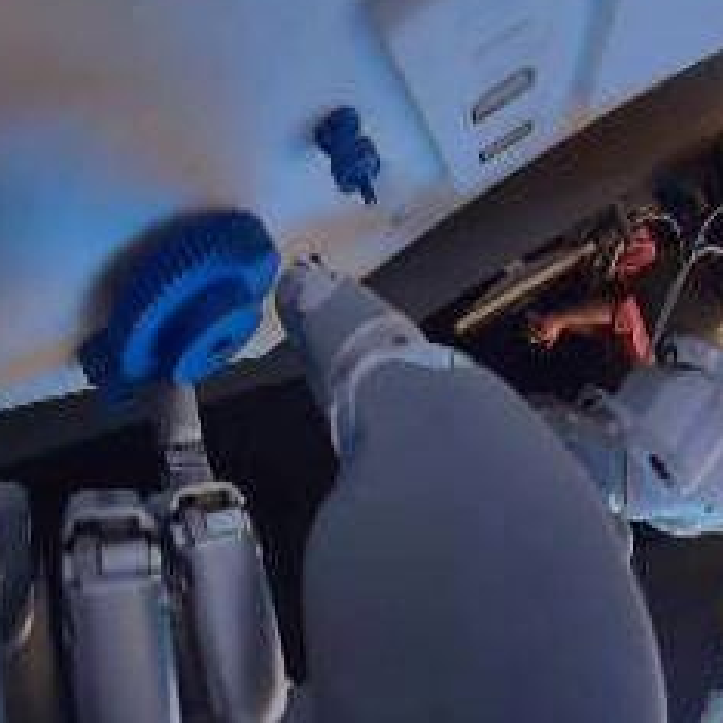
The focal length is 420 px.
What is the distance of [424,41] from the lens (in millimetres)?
86

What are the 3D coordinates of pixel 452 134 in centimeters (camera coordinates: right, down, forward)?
(3.1, -6.1, 13.4)

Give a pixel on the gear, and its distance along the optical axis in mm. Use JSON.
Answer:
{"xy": [196, 301], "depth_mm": 116}

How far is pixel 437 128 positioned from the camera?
12.5 centimetres

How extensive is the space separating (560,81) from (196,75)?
125mm

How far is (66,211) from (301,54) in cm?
5.8

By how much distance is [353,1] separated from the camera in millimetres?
75

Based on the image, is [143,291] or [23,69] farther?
[143,291]

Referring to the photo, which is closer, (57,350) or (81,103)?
(81,103)

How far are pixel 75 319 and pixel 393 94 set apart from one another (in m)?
0.110

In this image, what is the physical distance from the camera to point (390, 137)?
13.2cm

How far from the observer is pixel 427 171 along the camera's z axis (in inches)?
6.73

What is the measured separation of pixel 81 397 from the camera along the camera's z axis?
187 millimetres

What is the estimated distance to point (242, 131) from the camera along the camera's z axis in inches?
3.64

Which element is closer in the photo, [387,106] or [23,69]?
[23,69]

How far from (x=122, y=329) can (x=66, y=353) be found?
0.038 metres

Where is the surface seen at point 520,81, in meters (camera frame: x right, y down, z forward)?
(0.051, -0.071, 0.120)

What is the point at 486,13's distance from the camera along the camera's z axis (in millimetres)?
86
